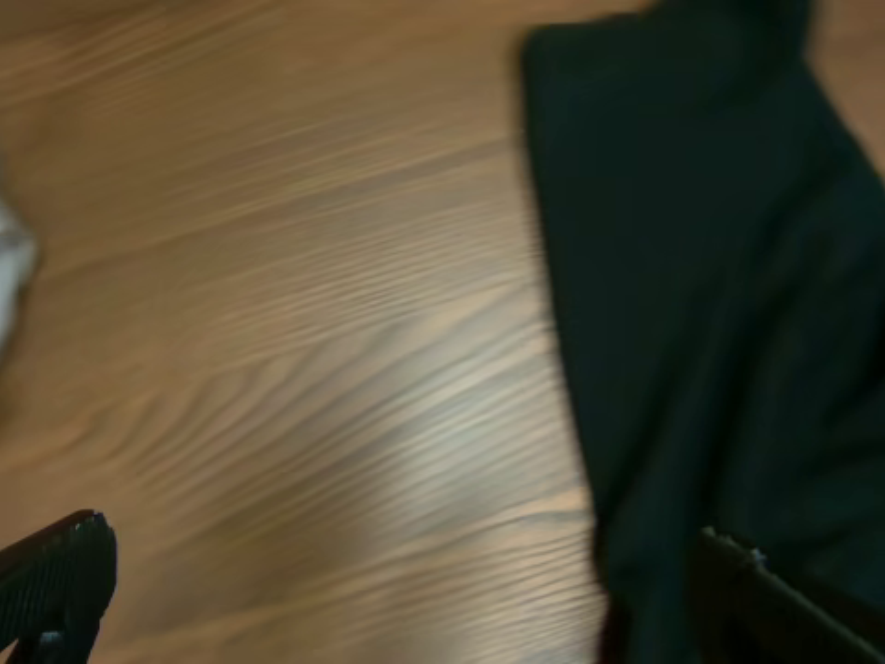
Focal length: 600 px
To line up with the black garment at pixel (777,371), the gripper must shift right.
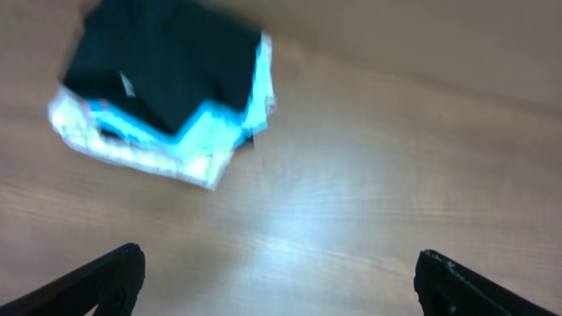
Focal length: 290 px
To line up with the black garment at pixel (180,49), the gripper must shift left.
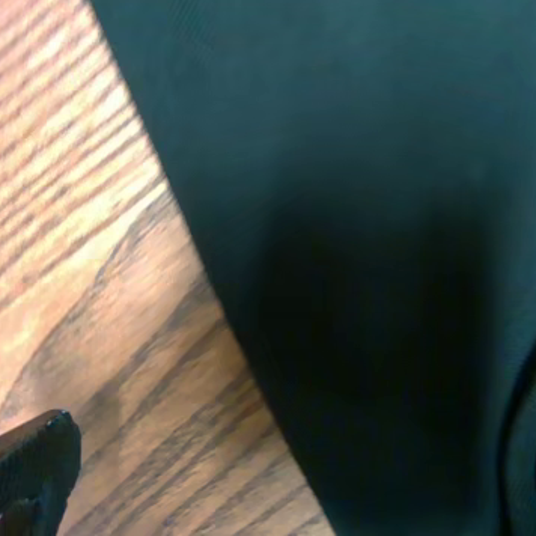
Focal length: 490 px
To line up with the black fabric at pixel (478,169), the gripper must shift right.
